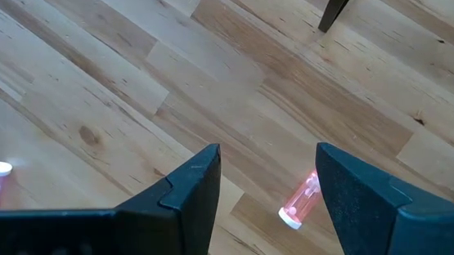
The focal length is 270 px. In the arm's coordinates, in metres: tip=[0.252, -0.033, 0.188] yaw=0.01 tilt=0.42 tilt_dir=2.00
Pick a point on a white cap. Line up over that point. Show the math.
White cap: at (295, 225)
Where the gripper would land: (288, 127)
Error right in the picture ≈ 0.008 m
Error up in the picture ≈ -0.108 m
Picture right, in the arm's axes = (cos(yaw), sin(yaw)) = (cos(0.01), sin(0.01)) = (1.000, 0.010)
Picture up, in the arm's axes = (-sin(yaw), cos(yaw)) = (-0.010, 1.000)
Move = error right × picture right + error up × picture up = 0.008 × (1.000, 0.010) + (-0.108) × (-0.010, 1.000) = (0.009, -0.108) m
Goal = tip + move = (0.252, -0.033) + (0.009, -0.108) = (0.261, -0.141) m
Length of the move = √(0.009² + (-0.108)²) = 0.108 m
Already lined up (within 0.02 m)? 0.108 ≥ 0.02, so no
